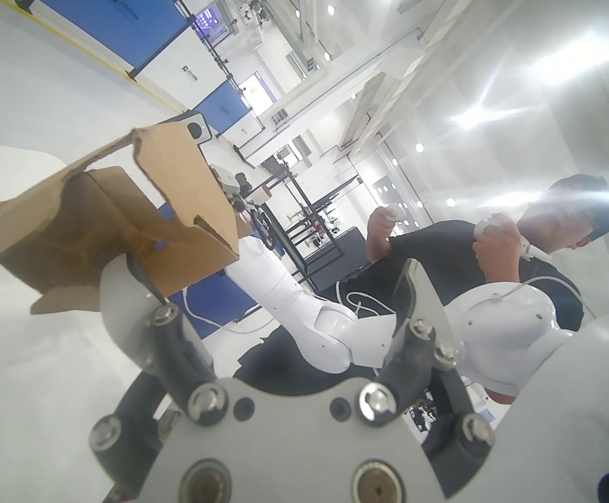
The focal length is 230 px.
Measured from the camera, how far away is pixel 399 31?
5093mm

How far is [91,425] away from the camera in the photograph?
0.292 metres

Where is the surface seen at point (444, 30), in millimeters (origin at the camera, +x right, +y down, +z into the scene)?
(3342, -4948, 4631)

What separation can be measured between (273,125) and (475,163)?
17.584ft

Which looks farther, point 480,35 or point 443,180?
point 443,180

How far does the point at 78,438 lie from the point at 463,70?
25.239 ft

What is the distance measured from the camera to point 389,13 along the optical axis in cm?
485.1

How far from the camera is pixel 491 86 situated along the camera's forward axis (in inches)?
182.26

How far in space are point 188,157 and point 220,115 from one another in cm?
567.5

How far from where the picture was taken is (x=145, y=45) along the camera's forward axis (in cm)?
262.3

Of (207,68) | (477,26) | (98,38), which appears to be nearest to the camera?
(98,38)

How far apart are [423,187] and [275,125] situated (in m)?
5.011

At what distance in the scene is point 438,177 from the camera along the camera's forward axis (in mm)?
6671

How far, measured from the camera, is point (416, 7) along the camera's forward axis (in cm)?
473.4

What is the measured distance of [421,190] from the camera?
24.323 ft

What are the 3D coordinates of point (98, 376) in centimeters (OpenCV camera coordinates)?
(-31.1, 19.7, 33.8)

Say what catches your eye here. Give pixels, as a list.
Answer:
- carton (119,214)

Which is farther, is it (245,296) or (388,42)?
(388,42)
